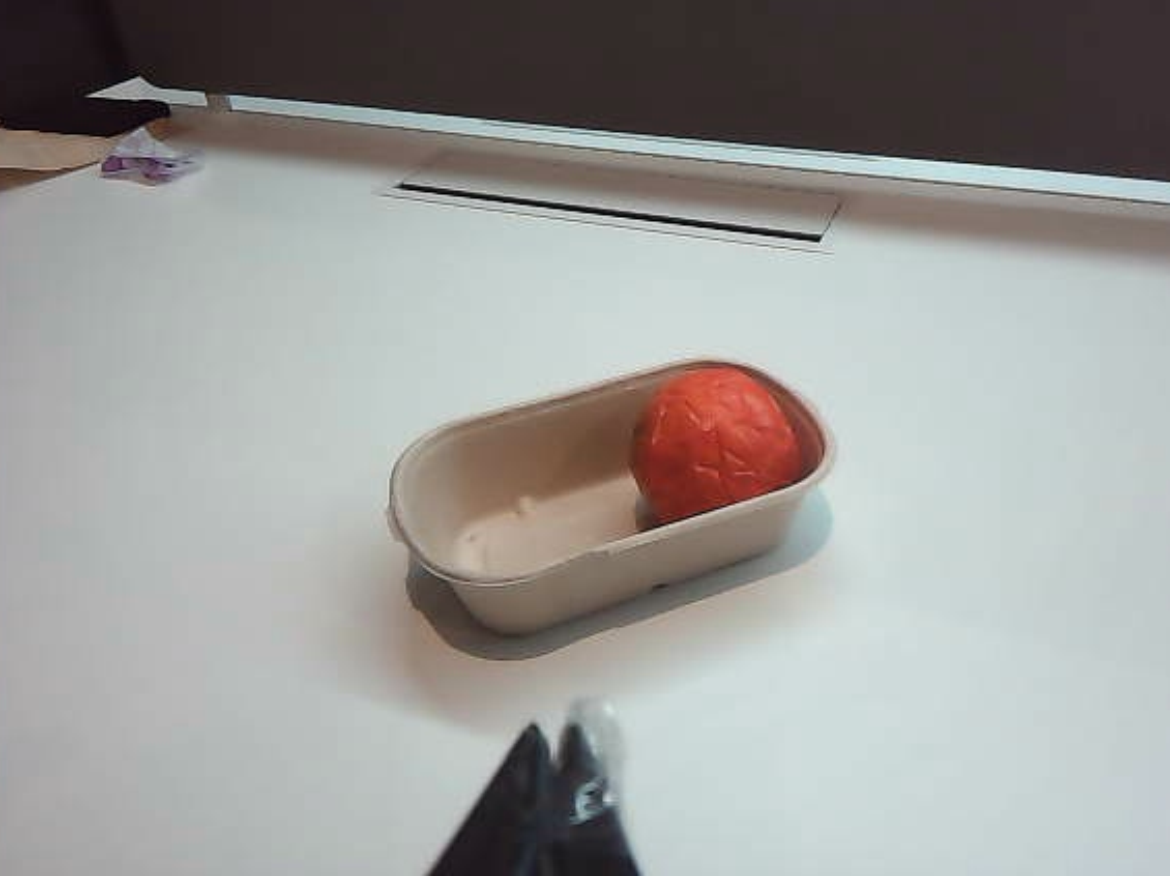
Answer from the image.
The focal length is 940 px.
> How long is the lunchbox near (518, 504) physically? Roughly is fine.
That's around 19 centimeters.
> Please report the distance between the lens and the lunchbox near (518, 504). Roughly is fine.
Estimated at 45 centimeters.
